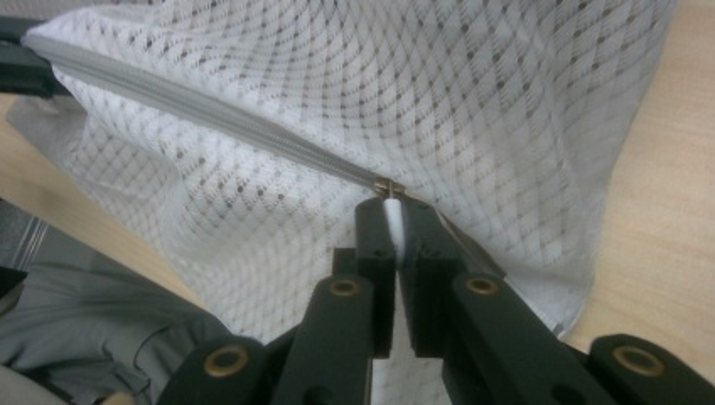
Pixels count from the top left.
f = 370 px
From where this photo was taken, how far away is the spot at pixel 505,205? 13.5 centimetres
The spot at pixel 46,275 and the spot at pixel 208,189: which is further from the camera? the spot at pixel 46,275
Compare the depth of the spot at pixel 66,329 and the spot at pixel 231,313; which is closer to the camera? the spot at pixel 231,313
